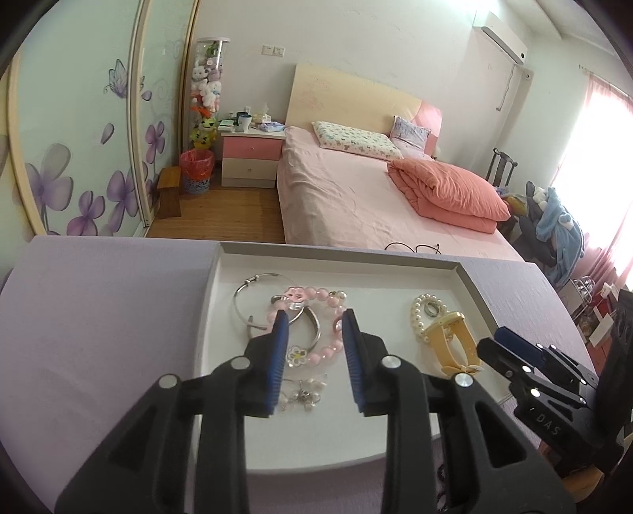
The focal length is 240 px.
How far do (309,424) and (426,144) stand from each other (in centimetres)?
249.3

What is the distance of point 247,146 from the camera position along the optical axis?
1580 mm

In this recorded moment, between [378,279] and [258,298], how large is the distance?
0.477 ft

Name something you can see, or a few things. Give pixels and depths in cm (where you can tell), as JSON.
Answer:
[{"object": "yellow watch", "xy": [454, 339], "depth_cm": 25.0}, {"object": "pink bed", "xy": [356, 189], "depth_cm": 119.0}, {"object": "white tray", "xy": [222, 285], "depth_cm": 23.1}, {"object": "ring", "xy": [433, 308]}, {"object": "pink bead bracelet", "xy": [334, 304]}, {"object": "red bin", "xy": [196, 169], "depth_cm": 147.3}]

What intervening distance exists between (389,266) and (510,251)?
4.889ft

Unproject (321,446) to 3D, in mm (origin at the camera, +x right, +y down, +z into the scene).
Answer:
(5, 146, 146)

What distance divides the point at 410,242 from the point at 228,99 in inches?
68.72

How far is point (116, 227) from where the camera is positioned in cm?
90.0

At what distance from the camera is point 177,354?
6.84 inches

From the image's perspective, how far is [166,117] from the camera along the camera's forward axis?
49.49 inches

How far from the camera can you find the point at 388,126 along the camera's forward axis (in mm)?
1911

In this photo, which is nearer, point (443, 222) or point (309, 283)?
point (309, 283)

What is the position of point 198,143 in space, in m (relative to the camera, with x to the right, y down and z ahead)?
(-0.911, -0.886, 1.580)

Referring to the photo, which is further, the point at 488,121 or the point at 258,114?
the point at 488,121

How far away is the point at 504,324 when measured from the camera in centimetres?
29.0

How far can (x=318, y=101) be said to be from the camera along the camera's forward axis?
5.516ft

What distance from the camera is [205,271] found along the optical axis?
24.8 cm

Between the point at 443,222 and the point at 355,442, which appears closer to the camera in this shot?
the point at 355,442
